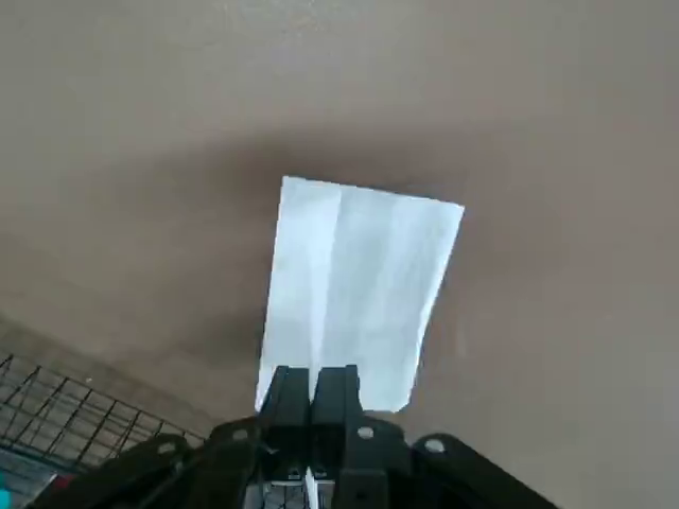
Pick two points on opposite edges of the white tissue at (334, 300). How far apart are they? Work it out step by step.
Real size ~ 8.6 cm
Edges: (268, 292), (430, 312)
Size in pixels = sqrt((430 - 268)**2 + (312 - 292)**2) = 163 px
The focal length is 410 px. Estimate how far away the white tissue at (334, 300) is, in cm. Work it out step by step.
Depth = focal length * real size / size in pixels = 410 * 8.6 / 163 = 21.6 cm
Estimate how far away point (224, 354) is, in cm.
22.0
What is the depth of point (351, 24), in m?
0.17
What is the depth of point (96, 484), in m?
0.08
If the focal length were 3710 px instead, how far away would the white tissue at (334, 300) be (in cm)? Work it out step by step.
Depth = focal length * real size / size in pixels = 3710 * 8.6 / 163 = 195.7 cm
